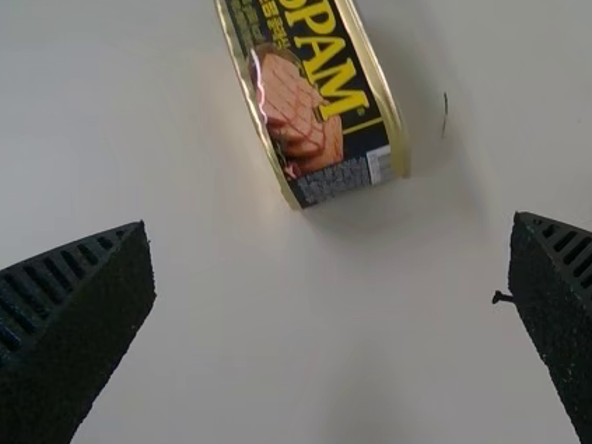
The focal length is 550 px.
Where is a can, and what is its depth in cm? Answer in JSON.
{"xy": [314, 81], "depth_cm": 19.9}
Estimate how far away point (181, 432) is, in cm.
21.4
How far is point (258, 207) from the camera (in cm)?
24.2
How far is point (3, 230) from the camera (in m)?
0.242
